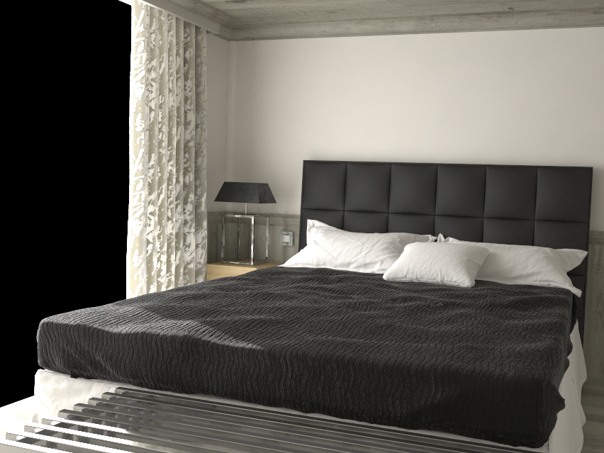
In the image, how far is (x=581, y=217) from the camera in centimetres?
441

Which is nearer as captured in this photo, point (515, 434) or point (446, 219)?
point (515, 434)

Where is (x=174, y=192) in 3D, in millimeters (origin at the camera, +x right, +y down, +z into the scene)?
(-972, -264, 5045)

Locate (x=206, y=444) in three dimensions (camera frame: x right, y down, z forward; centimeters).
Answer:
(-30, 71, 208)

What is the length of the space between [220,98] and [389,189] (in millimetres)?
1800

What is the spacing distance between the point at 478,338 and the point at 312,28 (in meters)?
3.61

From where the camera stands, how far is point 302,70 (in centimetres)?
552

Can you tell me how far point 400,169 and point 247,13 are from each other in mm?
1782

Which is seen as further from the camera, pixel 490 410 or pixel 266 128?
pixel 266 128

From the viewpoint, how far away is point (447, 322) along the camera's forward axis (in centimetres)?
286

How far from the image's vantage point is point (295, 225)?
5.62 metres

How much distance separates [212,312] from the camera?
309cm

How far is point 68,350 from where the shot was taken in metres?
2.86

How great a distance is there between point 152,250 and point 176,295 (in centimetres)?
155

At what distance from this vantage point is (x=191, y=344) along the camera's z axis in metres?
2.60

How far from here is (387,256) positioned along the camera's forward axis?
4.54m

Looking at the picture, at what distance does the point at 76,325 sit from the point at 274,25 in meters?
3.49

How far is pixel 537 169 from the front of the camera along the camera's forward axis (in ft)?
15.0

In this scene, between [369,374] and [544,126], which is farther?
[544,126]

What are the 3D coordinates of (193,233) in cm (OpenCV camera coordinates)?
(-86, 6, 525)

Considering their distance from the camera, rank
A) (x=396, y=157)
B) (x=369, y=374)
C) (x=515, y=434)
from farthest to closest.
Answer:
(x=396, y=157), (x=369, y=374), (x=515, y=434)

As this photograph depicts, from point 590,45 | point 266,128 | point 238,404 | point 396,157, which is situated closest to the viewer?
point 238,404

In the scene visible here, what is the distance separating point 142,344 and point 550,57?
3656 millimetres
